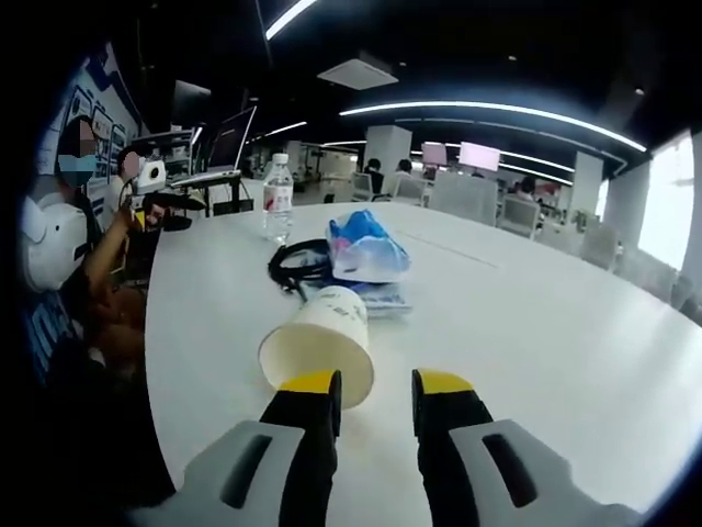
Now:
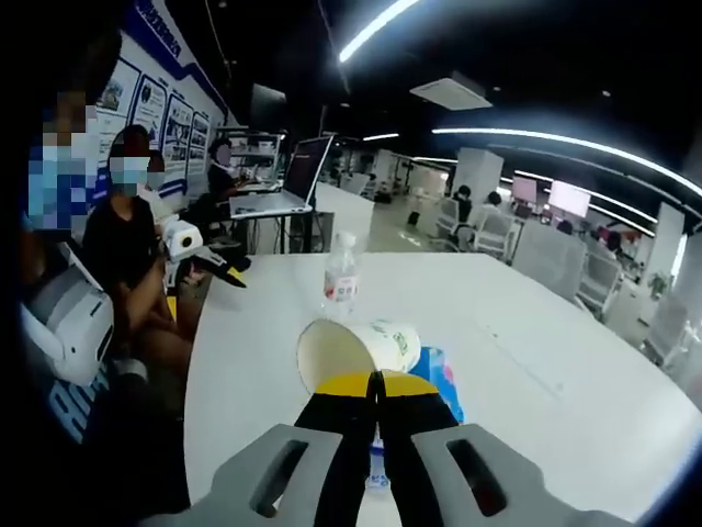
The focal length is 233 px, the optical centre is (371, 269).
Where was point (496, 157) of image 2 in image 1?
[404, 131]
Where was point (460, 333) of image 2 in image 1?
[389, 235]
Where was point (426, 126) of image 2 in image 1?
[333, 110]
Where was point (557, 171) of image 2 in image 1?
[466, 136]
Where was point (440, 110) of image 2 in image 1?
[347, 91]
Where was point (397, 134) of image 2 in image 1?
[305, 122]
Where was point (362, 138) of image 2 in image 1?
[271, 132]
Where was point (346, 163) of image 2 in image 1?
[256, 161]
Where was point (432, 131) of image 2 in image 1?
[340, 113]
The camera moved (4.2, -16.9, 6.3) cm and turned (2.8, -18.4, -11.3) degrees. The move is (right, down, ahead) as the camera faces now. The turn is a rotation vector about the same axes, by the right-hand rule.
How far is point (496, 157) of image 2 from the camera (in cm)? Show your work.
Match in image 1: (404, 131)
Lens distortion: too large to triangulate
Estimated depth ~ 430.5 cm
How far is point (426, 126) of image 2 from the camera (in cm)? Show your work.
Match in image 1: (333, 110)
Lens distortion: too large to triangulate
Estimated depth ~ 443.0 cm
